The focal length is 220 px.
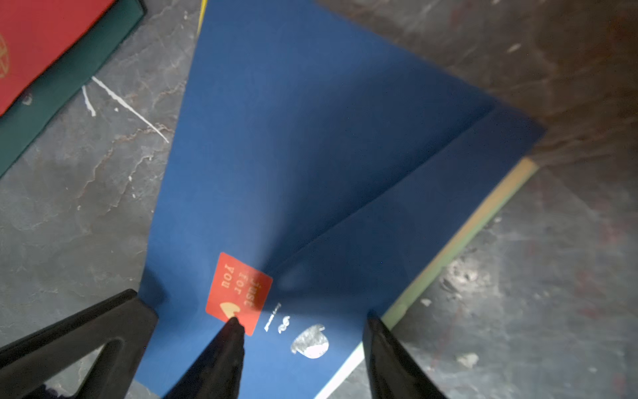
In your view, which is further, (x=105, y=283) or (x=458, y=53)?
(x=105, y=283)

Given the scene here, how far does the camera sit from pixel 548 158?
0.065 meters

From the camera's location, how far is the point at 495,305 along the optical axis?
0.079 m

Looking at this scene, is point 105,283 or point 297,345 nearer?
point 297,345

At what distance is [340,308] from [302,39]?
0.098 m

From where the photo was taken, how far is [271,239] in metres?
0.100

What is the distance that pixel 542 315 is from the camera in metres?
0.075

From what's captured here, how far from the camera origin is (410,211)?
0.256ft

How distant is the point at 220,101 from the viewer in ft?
0.310

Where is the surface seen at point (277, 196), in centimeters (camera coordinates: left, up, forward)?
(1.3, 0.2, 9.4)

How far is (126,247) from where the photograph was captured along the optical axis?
0.144 meters

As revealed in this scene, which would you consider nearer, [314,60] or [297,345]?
[314,60]

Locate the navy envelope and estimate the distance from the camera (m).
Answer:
(311, 138), 0.084 m

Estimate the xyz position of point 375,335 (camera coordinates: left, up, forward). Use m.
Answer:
(-0.025, -0.047, 0.083)

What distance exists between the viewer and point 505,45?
0.062 metres

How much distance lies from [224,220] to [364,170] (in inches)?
2.73

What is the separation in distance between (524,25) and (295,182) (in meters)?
0.079

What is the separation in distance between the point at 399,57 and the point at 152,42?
106 millimetres
